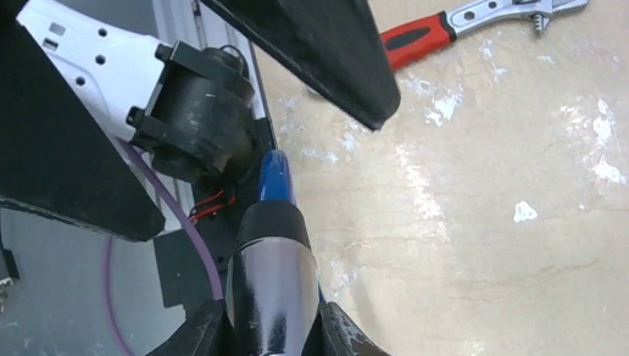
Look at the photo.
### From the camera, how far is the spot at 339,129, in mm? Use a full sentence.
Measured from the camera, the spot at 339,129 is 479 millimetres away.

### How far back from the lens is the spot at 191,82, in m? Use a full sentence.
The distance between the lens and the spot at 191,82 is 0.350 metres.

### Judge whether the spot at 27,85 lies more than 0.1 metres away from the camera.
yes

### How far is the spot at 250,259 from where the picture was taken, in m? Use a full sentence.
The camera is separated from the spot at 250,259 by 0.133 metres.

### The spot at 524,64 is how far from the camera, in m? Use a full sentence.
The range from the camera to the spot at 524,64 is 0.465 metres.

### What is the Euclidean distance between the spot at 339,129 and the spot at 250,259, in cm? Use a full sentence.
distance from the spot at 339,129 to the spot at 250,259 is roughly 35.4 centimetres

